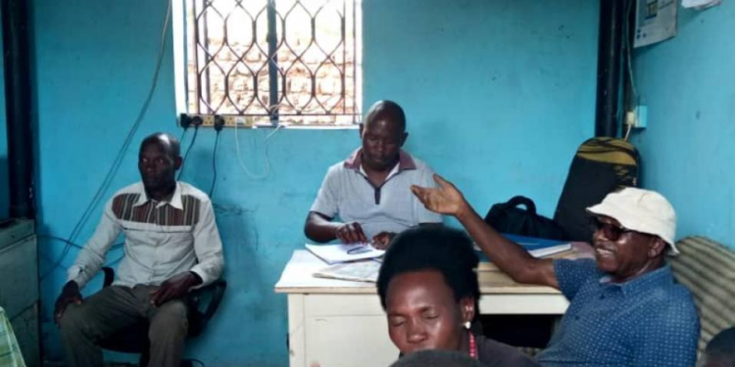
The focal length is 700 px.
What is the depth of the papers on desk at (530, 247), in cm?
260.2
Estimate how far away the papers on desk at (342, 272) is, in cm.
237.7
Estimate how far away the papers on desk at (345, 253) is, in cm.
262.7
